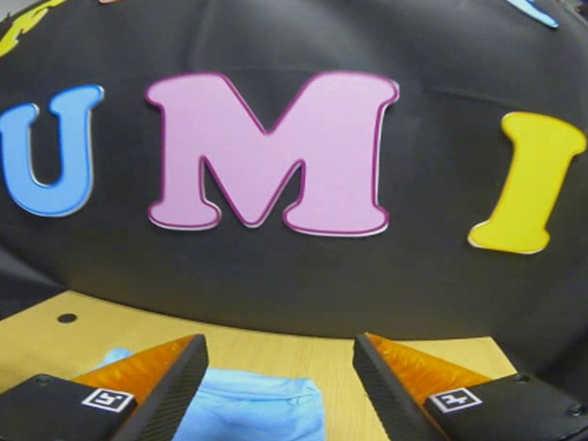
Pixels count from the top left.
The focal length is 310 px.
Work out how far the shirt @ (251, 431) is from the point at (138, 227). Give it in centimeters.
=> Roughly 43.4 centimeters
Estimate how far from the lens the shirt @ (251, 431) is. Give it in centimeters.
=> Roughly 35.2 centimeters
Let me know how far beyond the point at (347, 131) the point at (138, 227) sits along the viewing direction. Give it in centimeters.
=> Roughly 8.3 centimeters
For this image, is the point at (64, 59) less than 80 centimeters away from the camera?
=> Yes
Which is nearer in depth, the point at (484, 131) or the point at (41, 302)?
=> The point at (484, 131)
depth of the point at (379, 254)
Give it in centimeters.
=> Roughly 48.0 centimeters
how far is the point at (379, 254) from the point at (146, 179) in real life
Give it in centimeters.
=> Roughly 40.7 centimeters
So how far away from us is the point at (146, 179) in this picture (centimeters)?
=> Roughly 44.4 centimeters
